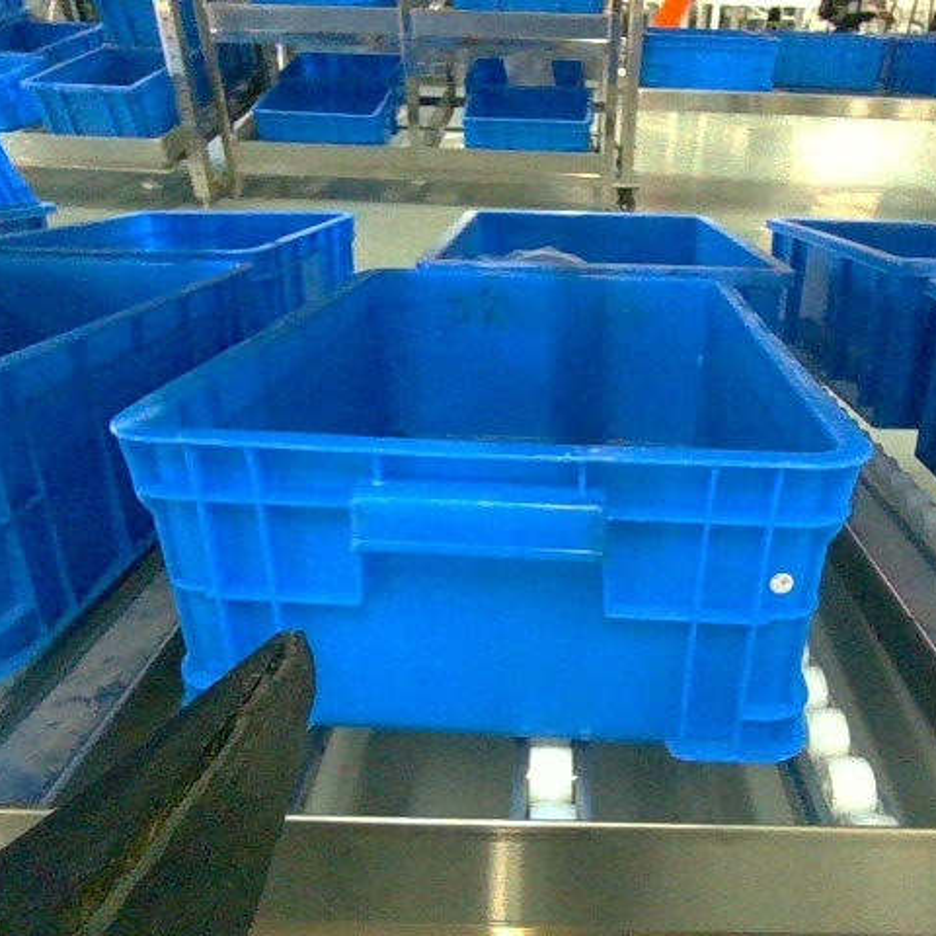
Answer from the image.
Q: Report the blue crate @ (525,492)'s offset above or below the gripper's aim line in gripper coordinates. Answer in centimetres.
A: It's 9.1 centimeters down in the gripper's frame.
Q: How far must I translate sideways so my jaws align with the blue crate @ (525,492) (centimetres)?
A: My estimate is 2.4 centimeters to the left.
